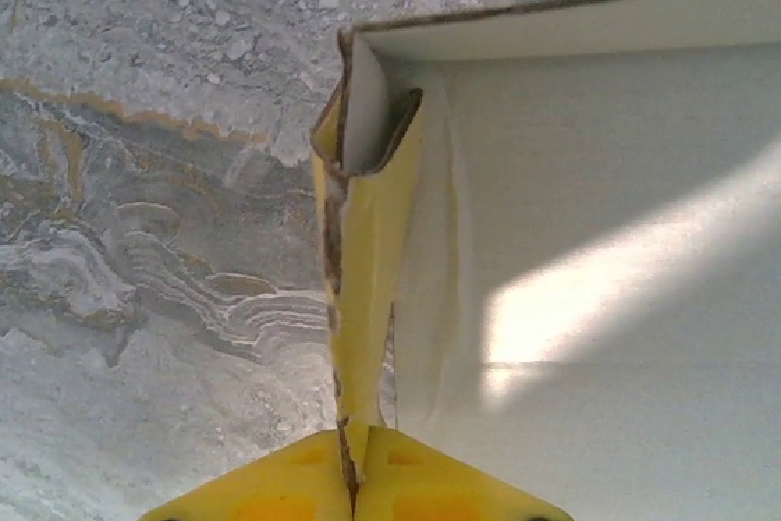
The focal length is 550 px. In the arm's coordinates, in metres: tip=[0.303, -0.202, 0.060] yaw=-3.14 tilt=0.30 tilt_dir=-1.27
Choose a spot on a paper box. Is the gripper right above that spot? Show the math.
Paper box: at (586, 341)
Going straight down, the gripper lands at: (365, 373)
Offset right in the picture ~ 0.051 m
Offset up in the picture ~ 0.011 m
Picture right, in the arm's axes = (cos(yaw), sin(yaw)) = (cos(-3.14), sin(-3.14)) = (-1.000, -0.002)
Picture up, in the arm's axes = (-sin(yaw), cos(yaw)) = (0.002, -1.000)
Move = offset right * picture right + offset up * picture up = 0.051 * (-1.000, -0.002) + 0.011 * (0.002, -1.000) = (-0.051, -0.011) m
New position = tip + move = (0.303, -0.202) + (-0.051, -0.011) = (0.252, -0.213) m
Length of the move = sqrt((-0.051)**2 + (-0.011)**2) = 0.052 m
Lined up (within 0.02 m)? 0.052 >= 0.02, so no
